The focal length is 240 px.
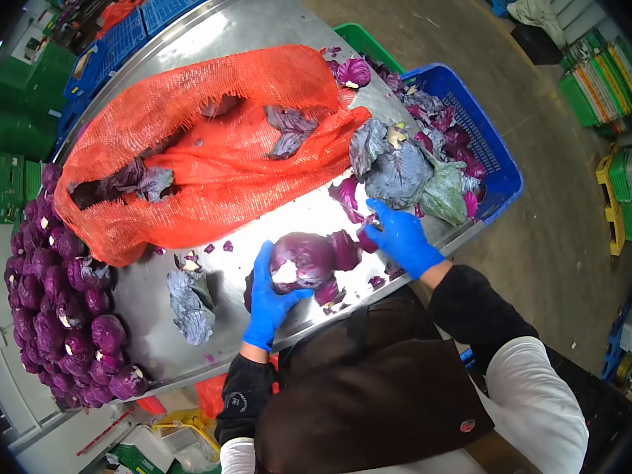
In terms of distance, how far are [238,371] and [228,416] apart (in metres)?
0.089

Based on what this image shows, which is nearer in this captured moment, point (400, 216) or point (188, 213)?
point (400, 216)

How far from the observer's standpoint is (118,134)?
1.301 feet

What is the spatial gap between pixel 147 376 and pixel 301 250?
2.645 ft

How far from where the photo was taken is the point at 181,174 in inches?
20.17

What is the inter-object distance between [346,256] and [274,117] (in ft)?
1.179

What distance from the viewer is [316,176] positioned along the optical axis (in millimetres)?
485

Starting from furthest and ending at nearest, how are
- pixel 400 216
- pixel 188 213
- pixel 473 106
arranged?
pixel 473 106 > pixel 188 213 > pixel 400 216

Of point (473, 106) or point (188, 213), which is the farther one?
point (473, 106)

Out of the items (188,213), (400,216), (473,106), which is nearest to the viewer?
(400,216)

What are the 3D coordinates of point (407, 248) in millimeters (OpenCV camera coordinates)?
(148, 18, 374)

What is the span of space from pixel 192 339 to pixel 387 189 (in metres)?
0.574

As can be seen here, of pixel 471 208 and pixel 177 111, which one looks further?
pixel 471 208

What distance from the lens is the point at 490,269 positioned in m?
1.285

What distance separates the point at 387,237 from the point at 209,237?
14.60 inches

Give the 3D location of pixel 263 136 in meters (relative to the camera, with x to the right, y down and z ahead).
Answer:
(-0.124, -0.239, 0.529)

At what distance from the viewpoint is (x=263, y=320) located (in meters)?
0.392

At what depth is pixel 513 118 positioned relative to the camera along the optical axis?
138.8cm

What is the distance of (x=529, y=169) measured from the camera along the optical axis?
138.3 cm

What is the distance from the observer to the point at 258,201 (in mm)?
486

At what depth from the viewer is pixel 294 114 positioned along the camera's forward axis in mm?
520

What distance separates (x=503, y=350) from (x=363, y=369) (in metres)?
0.193

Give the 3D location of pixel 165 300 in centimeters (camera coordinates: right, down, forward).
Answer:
(-42.4, 17.9, 57.2)
